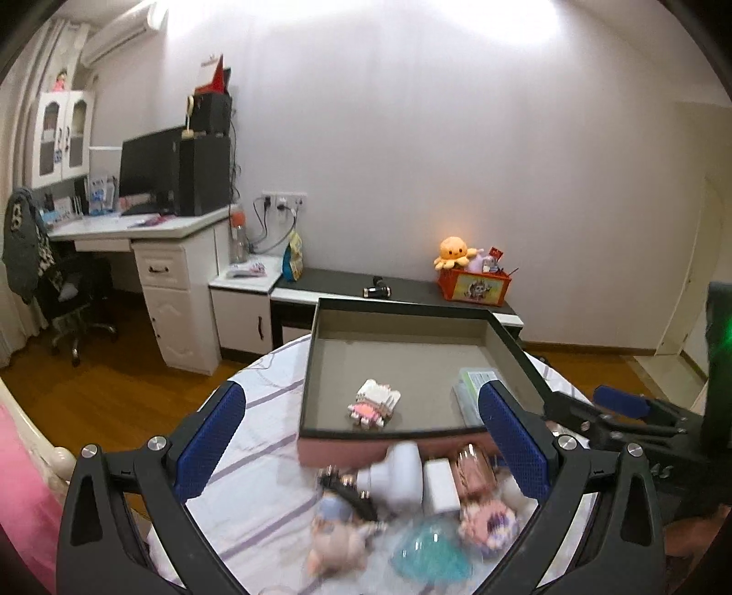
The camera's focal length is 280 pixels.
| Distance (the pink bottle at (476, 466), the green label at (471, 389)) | 0.105 m |
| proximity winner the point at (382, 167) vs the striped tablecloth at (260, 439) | The striped tablecloth at (260, 439) |
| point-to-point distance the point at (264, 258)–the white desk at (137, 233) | 0.695 m |
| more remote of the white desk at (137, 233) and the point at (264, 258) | The point at (264, 258) |
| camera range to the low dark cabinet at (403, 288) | 1.398 m |
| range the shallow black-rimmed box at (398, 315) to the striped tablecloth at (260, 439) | 0.269 m |
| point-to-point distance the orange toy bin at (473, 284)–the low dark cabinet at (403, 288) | 0.352 m |
